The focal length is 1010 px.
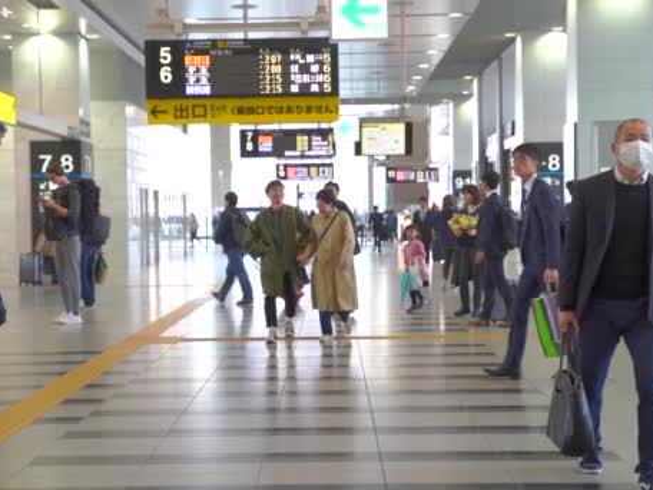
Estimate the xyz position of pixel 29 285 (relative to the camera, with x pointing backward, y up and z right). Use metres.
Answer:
(-19.04, -0.77, -5.63)

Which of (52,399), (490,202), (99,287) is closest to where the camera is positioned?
(52,399)

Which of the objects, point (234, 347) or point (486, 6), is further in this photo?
point (486, 6)

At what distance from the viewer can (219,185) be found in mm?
48494

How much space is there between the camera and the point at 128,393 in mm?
7199

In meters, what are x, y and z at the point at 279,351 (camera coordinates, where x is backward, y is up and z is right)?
(-9.31, -0.98, -0.43)

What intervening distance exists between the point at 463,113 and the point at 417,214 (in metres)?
12.7

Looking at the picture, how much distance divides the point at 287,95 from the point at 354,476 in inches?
408

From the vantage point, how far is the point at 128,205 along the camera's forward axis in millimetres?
24431

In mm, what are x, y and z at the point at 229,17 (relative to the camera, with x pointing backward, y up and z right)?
(-19594, 4398, -1873)

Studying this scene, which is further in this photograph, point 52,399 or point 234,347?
point 234,347

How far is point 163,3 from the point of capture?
1816 cm

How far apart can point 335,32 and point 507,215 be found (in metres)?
4.09

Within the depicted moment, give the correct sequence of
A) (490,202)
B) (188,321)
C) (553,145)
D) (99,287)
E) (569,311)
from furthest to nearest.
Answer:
(553,145), (99,287), (188,321), (490,202), (569,311)

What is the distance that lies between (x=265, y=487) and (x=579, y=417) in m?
1.44

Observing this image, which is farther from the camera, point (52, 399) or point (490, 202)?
point (490, 202)

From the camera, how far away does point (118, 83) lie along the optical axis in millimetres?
24299

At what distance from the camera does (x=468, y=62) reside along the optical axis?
1093 inches

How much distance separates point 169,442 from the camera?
18.4ft

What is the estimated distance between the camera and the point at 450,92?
34891 mm

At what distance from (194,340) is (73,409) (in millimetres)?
3679

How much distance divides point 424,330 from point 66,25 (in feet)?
36.3

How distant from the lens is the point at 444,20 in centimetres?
2080
